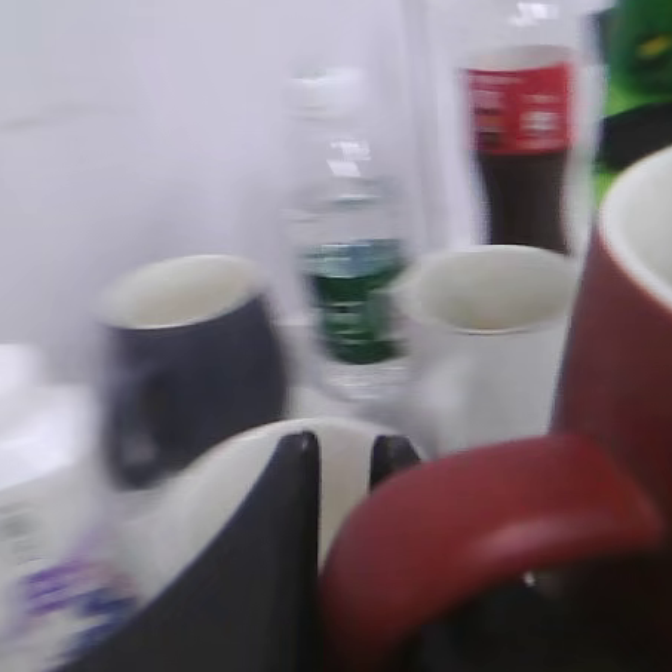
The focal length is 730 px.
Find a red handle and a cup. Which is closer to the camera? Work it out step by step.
Red handle: at (472, 519), depth ≈ 6.8 cm
Cup: at (196, 374), depth ≈ 34.1 cm
Compare the depths: 6.8 < 34.1
Answer: red handle
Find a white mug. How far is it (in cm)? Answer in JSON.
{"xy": [485, 309], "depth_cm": 36.0}
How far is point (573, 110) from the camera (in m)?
0.40
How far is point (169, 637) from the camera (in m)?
0.07
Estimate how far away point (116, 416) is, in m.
0.33
